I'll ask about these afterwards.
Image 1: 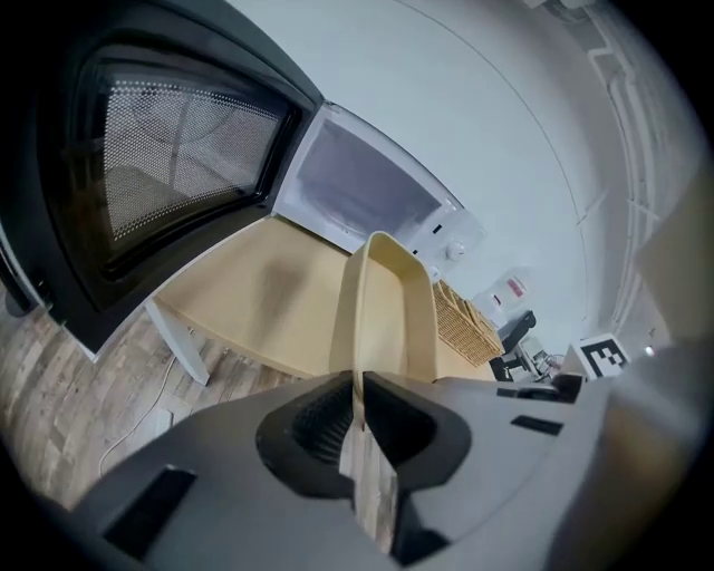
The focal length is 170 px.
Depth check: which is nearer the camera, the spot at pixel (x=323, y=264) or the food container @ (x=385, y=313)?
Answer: the food container @ (x=385, y=313)
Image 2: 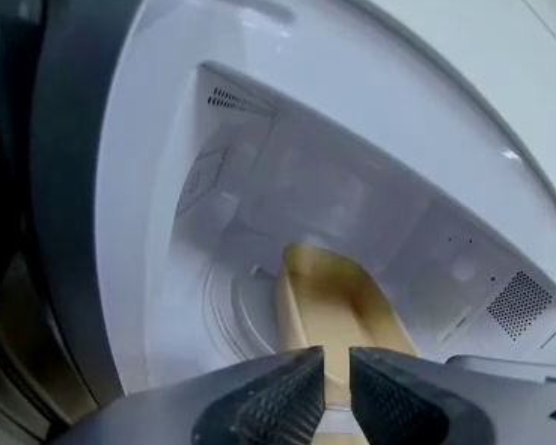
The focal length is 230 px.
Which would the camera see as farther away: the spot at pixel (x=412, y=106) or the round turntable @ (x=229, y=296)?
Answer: The round turntable @ (x=229, y=296) sits farther back.
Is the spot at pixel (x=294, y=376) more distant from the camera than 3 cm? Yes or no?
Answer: Yes.
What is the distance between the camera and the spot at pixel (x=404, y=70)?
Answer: Somewhere near 5.1 cm.
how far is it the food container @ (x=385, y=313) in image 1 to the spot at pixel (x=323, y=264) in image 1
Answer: It's about 20.2 cm.
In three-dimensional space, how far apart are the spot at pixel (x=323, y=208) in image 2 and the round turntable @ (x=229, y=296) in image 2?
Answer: About 20.2 cm.
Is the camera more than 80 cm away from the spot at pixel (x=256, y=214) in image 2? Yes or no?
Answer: No.
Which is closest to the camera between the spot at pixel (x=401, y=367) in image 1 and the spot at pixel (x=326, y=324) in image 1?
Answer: Closer: the spot at pixel (x=401, y=367) in image 1
